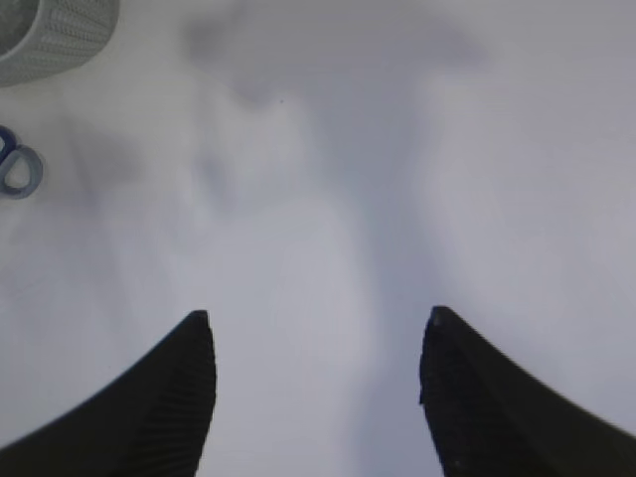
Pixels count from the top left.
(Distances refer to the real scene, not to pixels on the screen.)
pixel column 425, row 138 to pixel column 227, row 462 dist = 25.7 centimeters
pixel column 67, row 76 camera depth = 30.9 centimeters
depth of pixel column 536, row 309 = 31.2 centimeters
